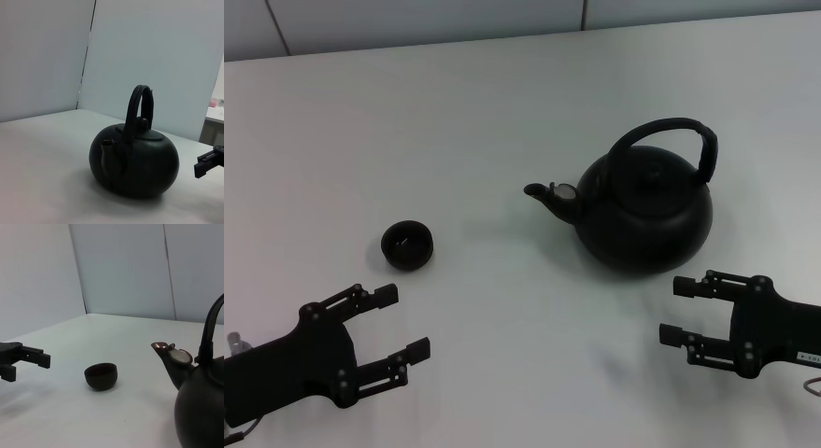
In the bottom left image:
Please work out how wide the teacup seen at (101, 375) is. 1.9 inches
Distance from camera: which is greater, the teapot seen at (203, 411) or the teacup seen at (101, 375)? the teacup
